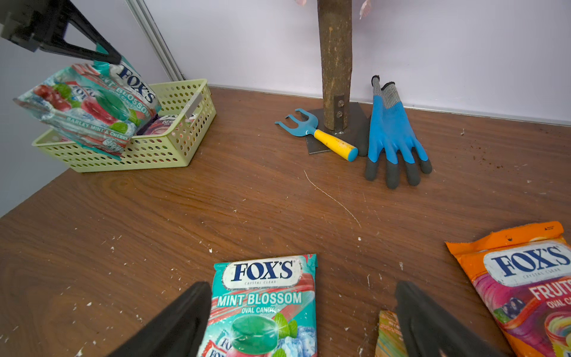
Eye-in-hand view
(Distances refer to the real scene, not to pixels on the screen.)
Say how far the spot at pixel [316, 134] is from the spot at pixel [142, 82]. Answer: 34.1 cm
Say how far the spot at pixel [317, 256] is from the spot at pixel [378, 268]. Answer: 8.0 cm
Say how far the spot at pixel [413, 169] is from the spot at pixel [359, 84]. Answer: 26.0 cm
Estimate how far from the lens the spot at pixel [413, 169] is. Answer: 32.4 cm
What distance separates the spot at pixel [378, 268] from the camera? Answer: 26.0 cm
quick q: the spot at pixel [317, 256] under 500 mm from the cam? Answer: yes
